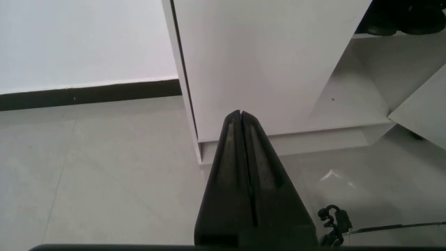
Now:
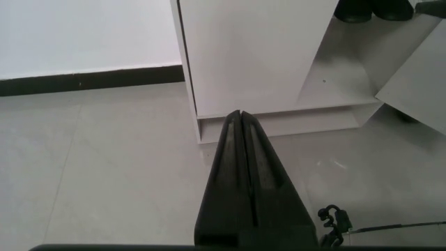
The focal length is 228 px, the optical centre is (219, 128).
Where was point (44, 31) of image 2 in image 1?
[34, 45]
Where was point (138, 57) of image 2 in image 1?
[135, 71]
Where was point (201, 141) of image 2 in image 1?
[202, 161]
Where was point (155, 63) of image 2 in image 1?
[153, 77]
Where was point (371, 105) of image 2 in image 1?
[383, 125]
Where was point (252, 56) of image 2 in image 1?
[258, 81]
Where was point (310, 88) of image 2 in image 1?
[318, 107]
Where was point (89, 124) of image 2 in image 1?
[83, 142]
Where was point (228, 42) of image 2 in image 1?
[232, 67]
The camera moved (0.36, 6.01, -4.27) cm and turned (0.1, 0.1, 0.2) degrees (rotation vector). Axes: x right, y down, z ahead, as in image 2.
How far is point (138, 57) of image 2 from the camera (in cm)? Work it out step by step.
Same point in image 1: (135, 71)
Lens distortion: small
Without the rotation = (135, 71) rotated by (-0.1, -0.1, -0.2) degrees = (134, 72)
Shift in y = 72 - 57 = 15 px
Pixels from centre = 72 - 128 = -56 px
Depth = (focal length * move down - pixels from centre * move ahead) / shift = (228 * 6.01 - (-56) * (-4.27)) / 15 = (1370.28 - 239.12) / 15 = 1131.16 / 15 = 75.4 cm
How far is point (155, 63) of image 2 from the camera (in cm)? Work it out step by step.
Same point in image 1: (153, 77)
Lens distortion: small
Without the rotation = (153, 77) rotated by (-0.1, -0.1, -0.2) degrees = (152, 78)
Shift in y = 78 - 63 = 15 px
Pixels from centre = 78 - 128 = -50 px
Depth = (focal length * move down - pixels from centre * move ahead) / shift = (228 * 6.01 - (-50) * (-4.27)) / 15 = (1370.28 - 213.5) / 15 = 1156.78 / 15 = 77.1 cm
